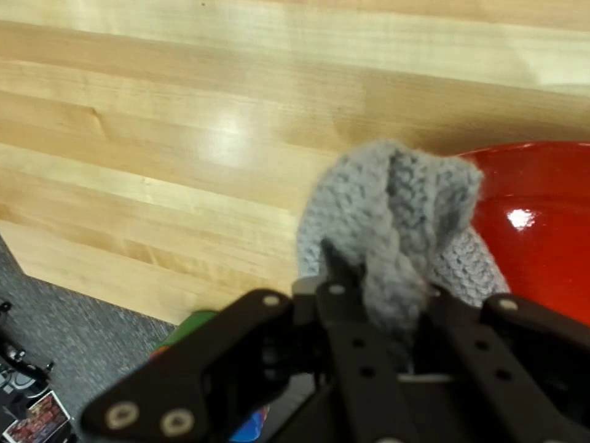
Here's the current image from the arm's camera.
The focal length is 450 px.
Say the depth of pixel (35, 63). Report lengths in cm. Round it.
Its depth is about 30 centimetres.
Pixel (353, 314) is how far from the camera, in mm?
113 millimetres from the camera.
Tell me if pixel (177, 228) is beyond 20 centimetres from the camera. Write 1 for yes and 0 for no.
1
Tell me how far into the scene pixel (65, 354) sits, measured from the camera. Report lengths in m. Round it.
The depth is 3.70 metres.
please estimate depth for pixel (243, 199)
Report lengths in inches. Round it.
It's roughly 12 inches from the lens.
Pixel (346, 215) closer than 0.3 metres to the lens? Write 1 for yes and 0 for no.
1
